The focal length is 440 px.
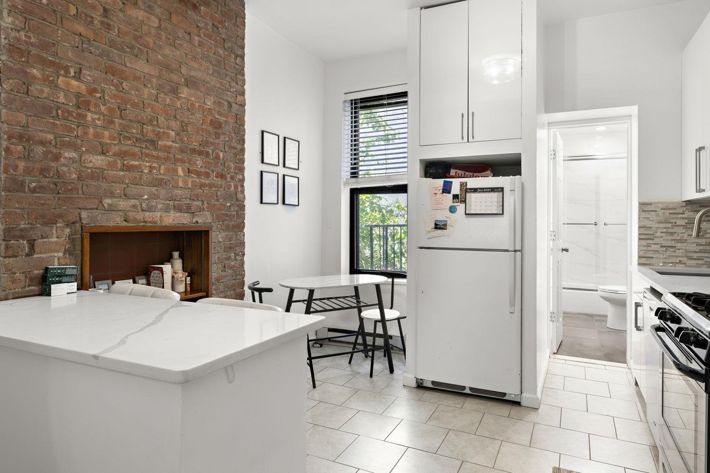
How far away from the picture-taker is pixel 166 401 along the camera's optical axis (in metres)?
1.00

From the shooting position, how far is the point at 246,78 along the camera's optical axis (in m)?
3.39

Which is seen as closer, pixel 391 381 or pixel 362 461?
pixel 362 461

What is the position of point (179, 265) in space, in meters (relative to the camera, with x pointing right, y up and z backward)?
(-1.12, -0.19, -2.91)

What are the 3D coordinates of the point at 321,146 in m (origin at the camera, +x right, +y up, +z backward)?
(-0.32, 0.91, -4.44)

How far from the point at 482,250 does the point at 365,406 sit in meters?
1.30

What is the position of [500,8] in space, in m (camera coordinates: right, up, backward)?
(1.00, 1.57, -2.95)

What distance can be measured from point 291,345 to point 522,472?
1509 mm

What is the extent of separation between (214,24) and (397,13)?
4.54ft

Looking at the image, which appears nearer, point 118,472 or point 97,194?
point 118,472

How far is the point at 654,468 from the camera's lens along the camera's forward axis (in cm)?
213

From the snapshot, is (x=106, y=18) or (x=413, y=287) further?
(x=413, y=287)

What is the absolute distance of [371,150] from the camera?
435 centimetres

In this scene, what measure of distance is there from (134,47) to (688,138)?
137 inches

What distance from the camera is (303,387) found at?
1360 mm

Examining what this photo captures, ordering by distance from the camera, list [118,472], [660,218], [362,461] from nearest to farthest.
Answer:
[118,472] < [362,461] < [660,218]

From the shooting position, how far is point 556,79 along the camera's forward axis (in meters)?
3.42

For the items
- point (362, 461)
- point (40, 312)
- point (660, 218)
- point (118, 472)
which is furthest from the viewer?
point (660, 218)

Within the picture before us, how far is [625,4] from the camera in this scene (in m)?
3.11

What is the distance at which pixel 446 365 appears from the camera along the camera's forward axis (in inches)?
123

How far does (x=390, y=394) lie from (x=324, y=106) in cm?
283

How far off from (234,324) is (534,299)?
85.8 inches

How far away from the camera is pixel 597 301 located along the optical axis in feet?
17.7
